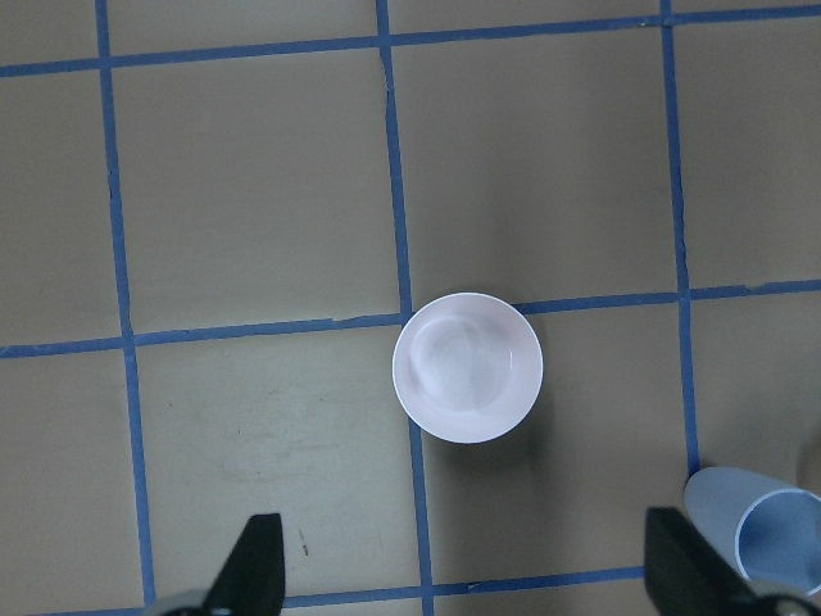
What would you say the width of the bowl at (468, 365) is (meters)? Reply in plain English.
The real-world width of the bowl at (468, 365) is close to 0.120 m.

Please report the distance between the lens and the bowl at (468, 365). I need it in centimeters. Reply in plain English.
The z-distance from the camera to the bowl at (468, 365) is 51.3 cm.

